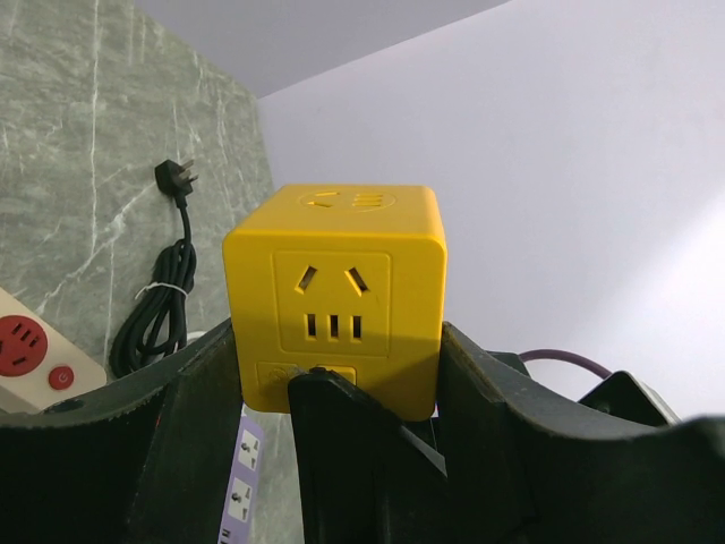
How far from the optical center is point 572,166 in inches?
26.41

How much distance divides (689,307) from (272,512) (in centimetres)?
63.3

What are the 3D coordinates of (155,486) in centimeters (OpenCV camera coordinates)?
(-3.6, 3.8, 7.8)

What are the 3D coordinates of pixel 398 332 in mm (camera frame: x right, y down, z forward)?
(10, 16, 119)

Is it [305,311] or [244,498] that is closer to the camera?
[305,311]

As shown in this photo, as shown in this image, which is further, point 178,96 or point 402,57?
point 402,57

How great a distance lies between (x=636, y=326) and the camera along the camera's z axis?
0.648 m

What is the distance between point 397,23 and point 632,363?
62.8 centimetres

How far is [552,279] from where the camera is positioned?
680 millimetres

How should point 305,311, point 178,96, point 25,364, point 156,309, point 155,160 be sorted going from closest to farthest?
point 305,311
point 25,364
point 156,309
point 155,160
point 178,96

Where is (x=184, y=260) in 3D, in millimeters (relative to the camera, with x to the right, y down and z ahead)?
(-180, -15, 450)

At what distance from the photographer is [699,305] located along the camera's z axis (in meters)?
0.625

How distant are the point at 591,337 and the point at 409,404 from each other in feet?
2.080

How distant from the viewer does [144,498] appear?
2.91 inches

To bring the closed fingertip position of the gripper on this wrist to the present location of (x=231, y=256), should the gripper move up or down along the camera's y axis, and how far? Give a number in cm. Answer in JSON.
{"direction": "up", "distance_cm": 2.2}

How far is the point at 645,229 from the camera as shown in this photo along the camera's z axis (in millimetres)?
644

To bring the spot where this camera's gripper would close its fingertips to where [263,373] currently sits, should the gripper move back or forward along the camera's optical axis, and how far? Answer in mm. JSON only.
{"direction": "back", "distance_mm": 20}

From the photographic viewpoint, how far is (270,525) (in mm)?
521

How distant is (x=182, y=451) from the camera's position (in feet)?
0.294

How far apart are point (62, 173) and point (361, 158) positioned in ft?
1.574

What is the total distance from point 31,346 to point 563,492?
1.043ft

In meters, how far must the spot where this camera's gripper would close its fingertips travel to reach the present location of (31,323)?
0.237

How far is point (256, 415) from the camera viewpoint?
55.0 centimetres

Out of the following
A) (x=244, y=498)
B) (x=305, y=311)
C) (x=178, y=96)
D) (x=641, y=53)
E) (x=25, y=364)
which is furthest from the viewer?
(x=641, y=53)

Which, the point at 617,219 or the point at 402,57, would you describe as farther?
the point at 402,57

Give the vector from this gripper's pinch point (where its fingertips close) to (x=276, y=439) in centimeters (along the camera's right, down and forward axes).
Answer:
(-10.4, 19.8, 43.1)

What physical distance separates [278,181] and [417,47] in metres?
0.328
